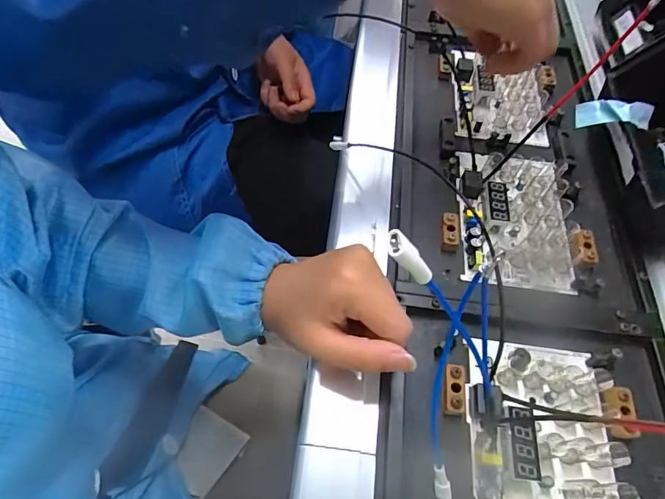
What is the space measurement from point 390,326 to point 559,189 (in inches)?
8.79

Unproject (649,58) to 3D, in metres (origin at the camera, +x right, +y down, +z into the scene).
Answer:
(0.270, -0.162, 0.359)

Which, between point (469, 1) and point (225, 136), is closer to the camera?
point (469, 1)

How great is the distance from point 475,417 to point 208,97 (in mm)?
531

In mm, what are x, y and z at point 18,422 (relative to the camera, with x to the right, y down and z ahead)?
(-145, 80, 196)

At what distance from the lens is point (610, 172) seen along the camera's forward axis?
35.9cm

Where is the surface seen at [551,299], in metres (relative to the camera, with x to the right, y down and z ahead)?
(0.168, 0.039, 0.324)

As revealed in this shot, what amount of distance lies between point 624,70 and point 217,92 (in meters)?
0.49

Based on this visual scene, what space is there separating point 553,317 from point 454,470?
0.13 m

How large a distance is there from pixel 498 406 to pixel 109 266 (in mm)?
280

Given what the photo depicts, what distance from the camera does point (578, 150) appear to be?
1.288 ft

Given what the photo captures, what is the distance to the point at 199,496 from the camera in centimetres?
40.5

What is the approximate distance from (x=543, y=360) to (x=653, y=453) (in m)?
0.08

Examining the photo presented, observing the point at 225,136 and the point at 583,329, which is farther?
the point at 225,136

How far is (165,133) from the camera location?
576 mm

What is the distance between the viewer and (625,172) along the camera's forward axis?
342mm

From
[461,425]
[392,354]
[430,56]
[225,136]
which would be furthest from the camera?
[225,136]

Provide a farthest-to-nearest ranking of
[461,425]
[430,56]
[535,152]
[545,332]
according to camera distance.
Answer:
[430,56], [535,152], [545,332], [461,425]

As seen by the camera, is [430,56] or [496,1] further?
[430,56]

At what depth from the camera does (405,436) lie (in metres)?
0.27

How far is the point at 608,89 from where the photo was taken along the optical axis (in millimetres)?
387

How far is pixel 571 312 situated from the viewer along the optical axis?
31.4 centimetres

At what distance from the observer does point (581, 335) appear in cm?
30.3
